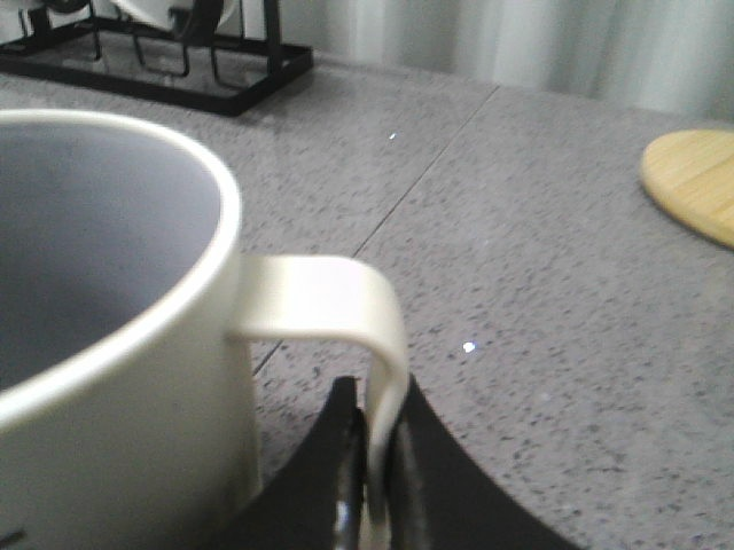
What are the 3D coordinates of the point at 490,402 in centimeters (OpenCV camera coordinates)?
(4.2, 4.7, 18.7)

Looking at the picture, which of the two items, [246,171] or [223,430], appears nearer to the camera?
[223,430]

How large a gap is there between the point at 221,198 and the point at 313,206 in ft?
0.670

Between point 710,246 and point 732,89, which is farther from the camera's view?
point 732,89

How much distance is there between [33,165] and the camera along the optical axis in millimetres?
102

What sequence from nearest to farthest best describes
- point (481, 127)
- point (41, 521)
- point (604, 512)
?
point (41, 521) → point (604, 512) → point (481, 127)

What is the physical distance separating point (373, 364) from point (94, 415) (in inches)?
1.68

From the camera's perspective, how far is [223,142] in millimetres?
344

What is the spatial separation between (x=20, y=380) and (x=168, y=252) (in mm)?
50

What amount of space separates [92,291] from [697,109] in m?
0.459

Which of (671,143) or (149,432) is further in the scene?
(671,143)

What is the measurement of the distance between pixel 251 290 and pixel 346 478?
0.098ft

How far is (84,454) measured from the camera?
0.060m

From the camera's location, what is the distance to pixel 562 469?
16.8 centimetres

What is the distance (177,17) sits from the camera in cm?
34.0

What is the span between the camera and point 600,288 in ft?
0.787

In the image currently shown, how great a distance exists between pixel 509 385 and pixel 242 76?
1.091ft

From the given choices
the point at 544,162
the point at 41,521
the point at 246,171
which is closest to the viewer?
the point at 41,521

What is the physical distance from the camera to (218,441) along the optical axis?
8.5 centimetres

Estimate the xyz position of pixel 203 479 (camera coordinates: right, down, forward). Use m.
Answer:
(-0.024, 0.033, 0.086)

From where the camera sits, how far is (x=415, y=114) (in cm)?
39.5

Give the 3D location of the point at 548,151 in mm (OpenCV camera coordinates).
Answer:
(114, -68, 351)

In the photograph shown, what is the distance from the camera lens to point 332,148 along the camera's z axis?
1.129 feet
